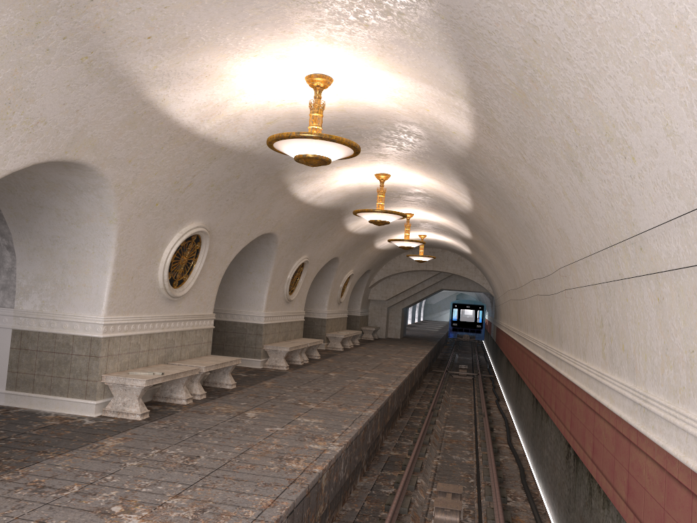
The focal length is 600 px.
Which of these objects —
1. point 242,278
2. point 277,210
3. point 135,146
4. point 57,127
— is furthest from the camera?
point 242,278

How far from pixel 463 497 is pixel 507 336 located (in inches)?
374

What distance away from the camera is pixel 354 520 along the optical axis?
24.3ft

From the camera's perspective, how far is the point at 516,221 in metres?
8.30

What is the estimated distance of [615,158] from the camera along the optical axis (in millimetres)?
3443

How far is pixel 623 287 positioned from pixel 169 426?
536cm

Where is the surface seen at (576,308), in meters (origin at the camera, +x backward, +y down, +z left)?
(-6.20, 0.49, -2.34)

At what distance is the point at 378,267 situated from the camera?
82.1 ft

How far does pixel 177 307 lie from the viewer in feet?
30.8

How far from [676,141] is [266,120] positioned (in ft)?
18.7

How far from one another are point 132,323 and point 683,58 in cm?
738

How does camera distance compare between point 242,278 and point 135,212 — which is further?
point 242,278

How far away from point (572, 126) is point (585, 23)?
1132mm

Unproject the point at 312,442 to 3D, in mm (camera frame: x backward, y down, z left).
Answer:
(-6924, 2081, 410)

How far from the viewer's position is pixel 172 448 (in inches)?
246

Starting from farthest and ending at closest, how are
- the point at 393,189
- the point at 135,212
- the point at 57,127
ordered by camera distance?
1. the point at 393,189
2. the point at 135,212
3. the point at 57,127

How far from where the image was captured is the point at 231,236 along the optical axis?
10.4 meters

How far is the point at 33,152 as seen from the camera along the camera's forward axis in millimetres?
5484

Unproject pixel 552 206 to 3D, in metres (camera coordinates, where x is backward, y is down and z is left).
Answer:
(-5.72, -0.52, -1.93)

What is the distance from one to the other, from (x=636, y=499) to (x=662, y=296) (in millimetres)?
1464

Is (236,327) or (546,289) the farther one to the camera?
(236,327)

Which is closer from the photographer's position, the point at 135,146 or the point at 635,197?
the point at 635,197

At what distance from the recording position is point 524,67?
3896mm
